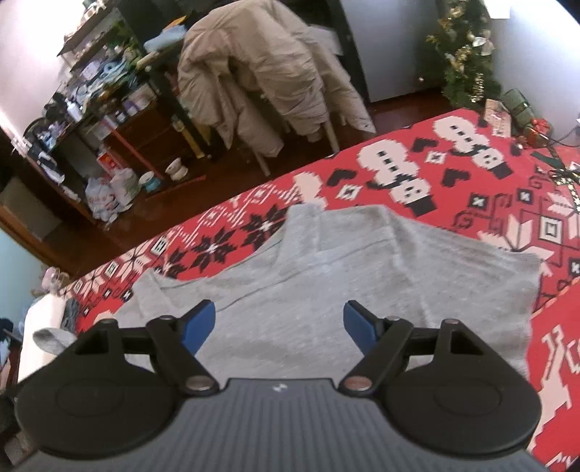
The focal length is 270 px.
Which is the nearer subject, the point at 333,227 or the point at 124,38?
the point at 333,227

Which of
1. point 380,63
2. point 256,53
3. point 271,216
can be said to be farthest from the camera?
point 380,63

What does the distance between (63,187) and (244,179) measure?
150.8 cm

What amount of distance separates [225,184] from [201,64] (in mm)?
710

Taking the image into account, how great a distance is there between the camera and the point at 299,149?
1254 millimetres

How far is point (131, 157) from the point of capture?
1.576 m

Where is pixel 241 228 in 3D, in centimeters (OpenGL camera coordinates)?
(-5.1, 1.5, -36.4)

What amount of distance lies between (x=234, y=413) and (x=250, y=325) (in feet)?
0.705

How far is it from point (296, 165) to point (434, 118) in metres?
0.902

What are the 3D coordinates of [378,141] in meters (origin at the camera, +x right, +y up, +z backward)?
(0.144, 0.143, -0.354)

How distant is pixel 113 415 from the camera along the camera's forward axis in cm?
4.0

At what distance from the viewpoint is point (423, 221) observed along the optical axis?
25.7 centimetres

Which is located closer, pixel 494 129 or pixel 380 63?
pixel 494 129

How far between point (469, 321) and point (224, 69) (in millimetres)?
913

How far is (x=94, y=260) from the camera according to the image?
1585 millimetres

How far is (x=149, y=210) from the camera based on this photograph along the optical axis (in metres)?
1.600

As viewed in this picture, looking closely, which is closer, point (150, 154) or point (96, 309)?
point (96, 309)

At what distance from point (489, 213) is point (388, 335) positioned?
25.0 centimetres

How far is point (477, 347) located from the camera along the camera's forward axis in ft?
0.213

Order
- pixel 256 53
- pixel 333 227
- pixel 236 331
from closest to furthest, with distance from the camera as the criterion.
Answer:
pixel 236 331 < pixel 333 227 < pixel 256 53

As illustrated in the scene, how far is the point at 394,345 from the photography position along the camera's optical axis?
70 millimetres

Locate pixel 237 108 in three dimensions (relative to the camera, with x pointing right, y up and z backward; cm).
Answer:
(-15.4, 48.1, -89.6)

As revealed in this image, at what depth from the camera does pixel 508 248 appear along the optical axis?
196 millimetres
